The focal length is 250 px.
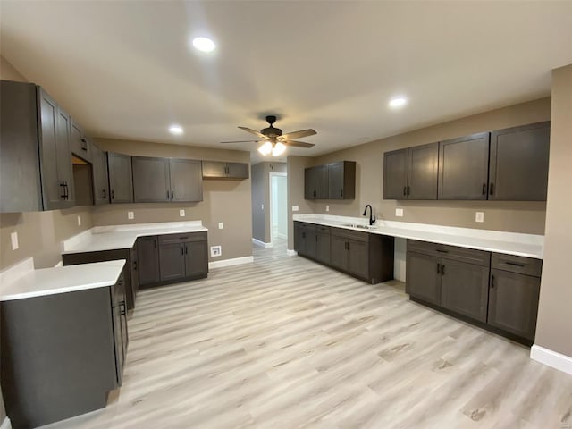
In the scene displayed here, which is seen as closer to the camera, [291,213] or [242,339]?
[242,339]

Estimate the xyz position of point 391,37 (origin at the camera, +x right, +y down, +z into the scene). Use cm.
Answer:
(70, -117, 167)

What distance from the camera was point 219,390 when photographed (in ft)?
6.52

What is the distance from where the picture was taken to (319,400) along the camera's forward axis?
1869 mm

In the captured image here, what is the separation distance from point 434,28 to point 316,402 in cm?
267

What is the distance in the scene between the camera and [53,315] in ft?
5.47

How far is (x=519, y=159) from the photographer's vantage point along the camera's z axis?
2645mm

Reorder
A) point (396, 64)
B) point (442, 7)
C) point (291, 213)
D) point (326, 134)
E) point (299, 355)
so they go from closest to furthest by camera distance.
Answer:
point (442, 7) < point (396, 64) < point (299, 355) < point (326, 134) < point (291, 213)

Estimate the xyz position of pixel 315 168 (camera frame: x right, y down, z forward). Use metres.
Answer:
(0.66, -1.04, 5.71)

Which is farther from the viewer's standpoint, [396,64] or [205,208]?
[205,208]

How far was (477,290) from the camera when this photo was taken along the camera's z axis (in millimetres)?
2797

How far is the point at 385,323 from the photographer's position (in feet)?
9.73

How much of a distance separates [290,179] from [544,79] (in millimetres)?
4384

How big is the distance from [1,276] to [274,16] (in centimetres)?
240

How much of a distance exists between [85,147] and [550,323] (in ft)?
16.1

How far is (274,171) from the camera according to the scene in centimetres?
730

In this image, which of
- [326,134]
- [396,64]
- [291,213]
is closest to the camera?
[396,64]

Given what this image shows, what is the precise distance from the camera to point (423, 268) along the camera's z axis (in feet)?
11.0

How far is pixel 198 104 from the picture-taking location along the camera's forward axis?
2.76 metres

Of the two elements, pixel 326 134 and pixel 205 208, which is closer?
pixel 326 134

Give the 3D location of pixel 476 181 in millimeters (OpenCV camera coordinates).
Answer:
(2262, -387, 2990)

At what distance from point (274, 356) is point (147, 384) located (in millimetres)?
1076

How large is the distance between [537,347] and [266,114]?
11.8ft
